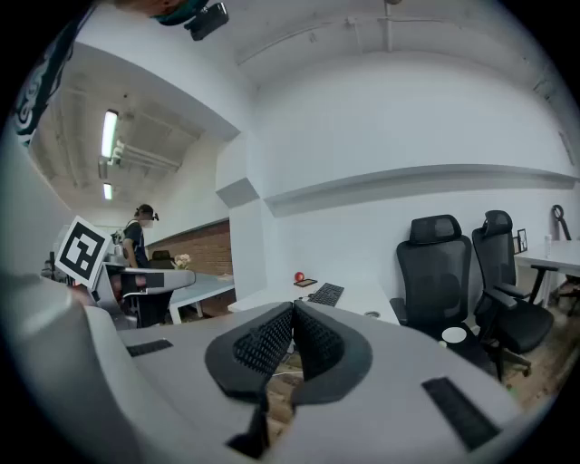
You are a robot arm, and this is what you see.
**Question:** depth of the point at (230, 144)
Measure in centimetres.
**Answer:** About 119.9 cm.

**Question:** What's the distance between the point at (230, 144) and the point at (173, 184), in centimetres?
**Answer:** About 245.4 cm.

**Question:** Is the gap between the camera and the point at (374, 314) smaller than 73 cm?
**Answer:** Yes.

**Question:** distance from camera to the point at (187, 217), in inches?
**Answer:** About 77.9 in.

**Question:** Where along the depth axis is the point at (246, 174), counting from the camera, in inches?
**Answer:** About 41.6 in.

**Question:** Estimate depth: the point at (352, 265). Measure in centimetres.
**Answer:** About 100.5 cm.

